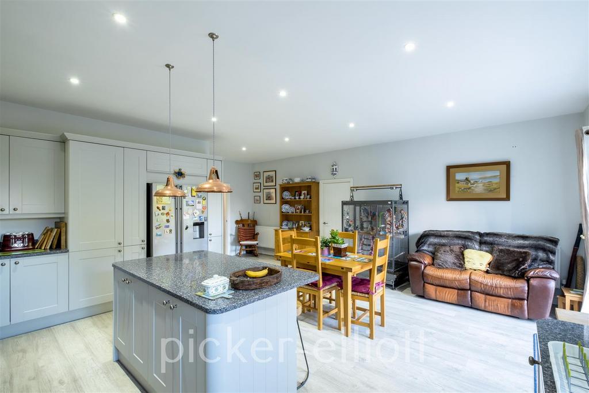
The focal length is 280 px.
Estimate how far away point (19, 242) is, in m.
3.230
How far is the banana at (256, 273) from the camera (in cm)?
192.6
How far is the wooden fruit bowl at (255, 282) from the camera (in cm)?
179.8
